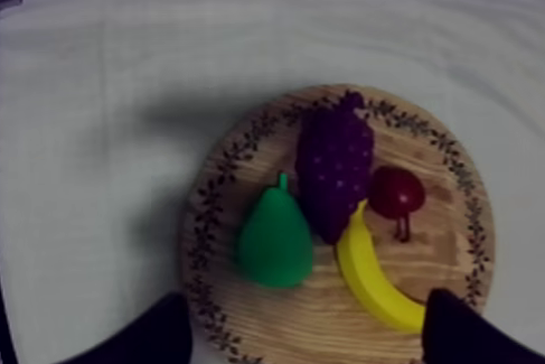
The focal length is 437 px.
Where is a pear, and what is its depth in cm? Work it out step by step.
Position in the image: (274, 238)
Edges: (255, 204), (291, 285)
Size in pixels = sqrt((291 - 255)^2 + (285 - 204)^2) = 89 px
Real size: about 7.0 cm
Depth = focal length * real size / size in pixels = 437 * 7.0 / 89 = 34.4 cm
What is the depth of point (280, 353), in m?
0.368
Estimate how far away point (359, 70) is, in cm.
40.6
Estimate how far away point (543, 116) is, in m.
0.467
